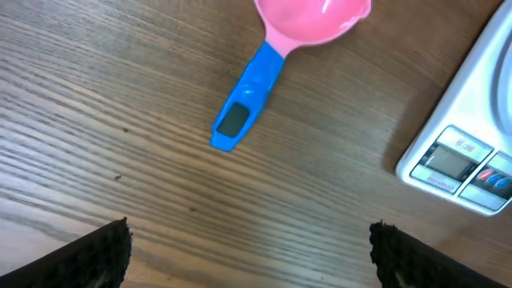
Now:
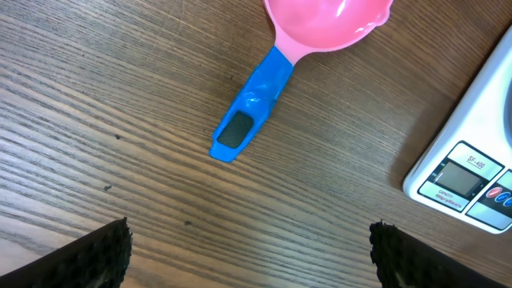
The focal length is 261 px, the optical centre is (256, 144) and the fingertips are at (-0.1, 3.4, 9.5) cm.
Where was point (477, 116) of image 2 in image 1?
[464, 101]
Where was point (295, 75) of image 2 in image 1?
[288, 67]
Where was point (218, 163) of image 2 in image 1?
[219, 152]
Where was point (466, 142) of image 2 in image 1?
[454, 126]
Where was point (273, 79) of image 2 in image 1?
[265, 72]
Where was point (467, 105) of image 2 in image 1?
[455, 90]
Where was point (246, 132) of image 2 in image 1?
[243, 122]
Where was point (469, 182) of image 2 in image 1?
[460, 165]
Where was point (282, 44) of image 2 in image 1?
[273, 39]
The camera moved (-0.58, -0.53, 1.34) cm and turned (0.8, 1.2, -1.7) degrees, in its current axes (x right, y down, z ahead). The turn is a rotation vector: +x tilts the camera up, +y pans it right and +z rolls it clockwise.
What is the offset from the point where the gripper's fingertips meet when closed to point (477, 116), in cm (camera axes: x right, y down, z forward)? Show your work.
Same point in image 1: (464, 101)
Lens distortion: small
Corrected for the turn = (464, 101) rotated by (-0.8, -1.2, 1.7) degrees = (456, 111)
Disparity in x = 456 - 477 = -21 px
Pixels from centre = 456 - 256 = 200 px
Depth = (focal length * move right - pixels from centre * move ahead) / disparity = (261 * (-0.58) - 200 * 1.34) / (-21) = (-151.38 - 268) / (-21) = -419.38 / (-21) = 20.0 cm
Right of the camera ≈ 17.2 cm
Down from the camera ≈ -2.2 cm
From the fingertips = (right, down, depth) - fingertips = (17.2, -2.2, 20.0) - (-0.1, 3.4, 9.5) = (17.3, -5.6, 10.5) cm
Is that point where the fingertips would close? no
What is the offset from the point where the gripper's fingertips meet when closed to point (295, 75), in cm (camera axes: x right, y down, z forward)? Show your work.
Same point in image 1: (288, 67)
Lens distortion: small
Corrected for the turn = (288, 67) rotated by (-0.8, -1.2, 1.7) degrees = (285, 72)
Disparity in x = 285 - 295 = -10 px
Pixels from centre = 285 - 256 = 29 px
Depth = (focal length * move right - pixels from centre * move ahead) / disparity = (261 * (-0.58) - 29 * 1.34) / (-10) = (-151.38 - 38.86) / (-10) = -190.24 / (-10) = 19.0 cm
Right of the camera = (x - centre x) * depth / focal length = (295 - 256) * 19.0 / 261 = 2.8 cm
Down from the camera = (y - centre y) * depth / focal length = (75 - 144) * 19.0 / 261 = -5.0 cm
From the fingertips = (right, down, depth) - fingertips = (2.8, -5.0, 19.0) - (-0.1, 3.4, 9.5) = (2.9, -8.4, 9.5) cm
Is that point where the fingertips would close? no
